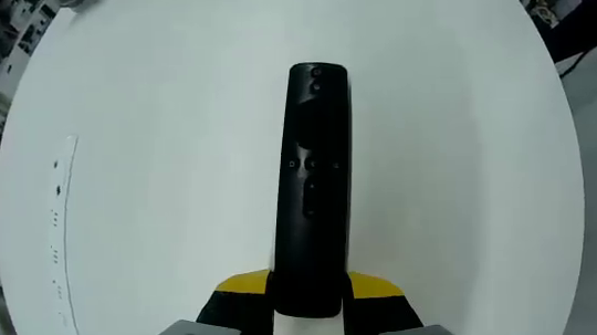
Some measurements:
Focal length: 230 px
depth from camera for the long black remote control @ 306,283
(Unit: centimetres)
~10.2 cm

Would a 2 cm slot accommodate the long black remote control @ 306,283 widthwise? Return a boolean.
false

